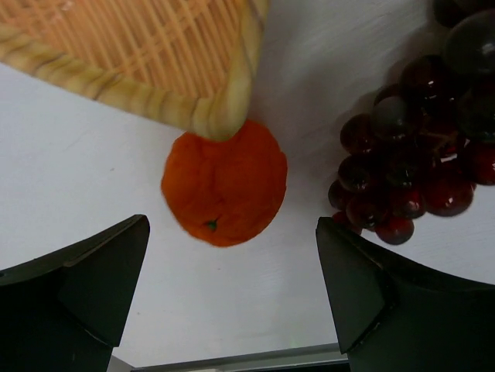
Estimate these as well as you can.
- Where does the fruit bowl at 174,63 sit, left or right, with respect to the gripper?
- Left
- distance from camera to the fruit bowl at 174,63?
- 11.2 centimeters
